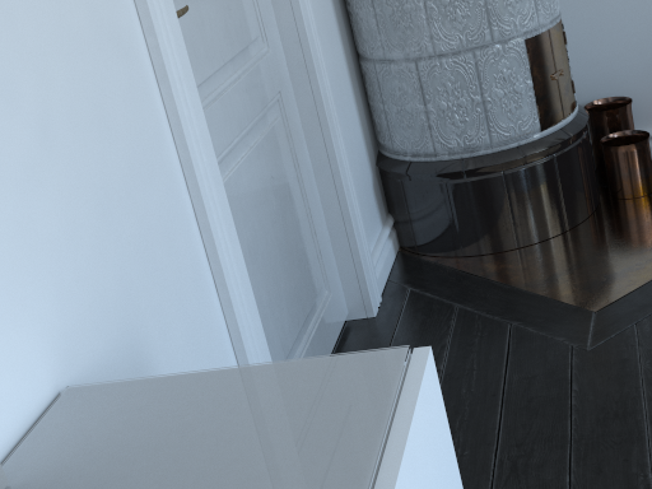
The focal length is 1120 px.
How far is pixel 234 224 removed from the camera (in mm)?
2616

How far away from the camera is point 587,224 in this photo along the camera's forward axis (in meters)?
3.72

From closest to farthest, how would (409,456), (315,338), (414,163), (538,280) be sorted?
(409,456), (315,338), (538,280), (414,163)

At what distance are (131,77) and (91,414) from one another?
9.05 metres

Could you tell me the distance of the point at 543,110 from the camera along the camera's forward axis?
11.8 feet

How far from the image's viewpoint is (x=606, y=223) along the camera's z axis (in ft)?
12.1

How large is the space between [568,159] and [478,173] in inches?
12.8

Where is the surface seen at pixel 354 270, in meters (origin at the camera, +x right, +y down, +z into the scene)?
(0.09, 0.08, 3.40)

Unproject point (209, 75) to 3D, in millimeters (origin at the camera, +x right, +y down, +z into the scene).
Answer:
(-269, -390, 2586)

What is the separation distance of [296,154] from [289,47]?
1.00 feet

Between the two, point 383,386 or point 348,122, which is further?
point 383,386

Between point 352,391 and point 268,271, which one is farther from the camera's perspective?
point 352,391

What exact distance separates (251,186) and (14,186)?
116 cm

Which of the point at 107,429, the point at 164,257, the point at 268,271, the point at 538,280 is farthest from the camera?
the point at 107,429

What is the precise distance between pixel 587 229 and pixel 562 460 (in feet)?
4.39

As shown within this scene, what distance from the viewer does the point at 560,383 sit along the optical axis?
280 cm

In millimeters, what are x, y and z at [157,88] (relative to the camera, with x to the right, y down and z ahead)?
(-324, -301, 2160)

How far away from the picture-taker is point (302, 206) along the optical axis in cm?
315

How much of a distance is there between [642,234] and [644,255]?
166 mm

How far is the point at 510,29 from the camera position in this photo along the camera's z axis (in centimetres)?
347

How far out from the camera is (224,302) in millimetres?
2320

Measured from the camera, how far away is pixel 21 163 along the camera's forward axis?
1654 millimetres

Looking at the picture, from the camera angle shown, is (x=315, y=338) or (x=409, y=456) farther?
(x=315, y=338)
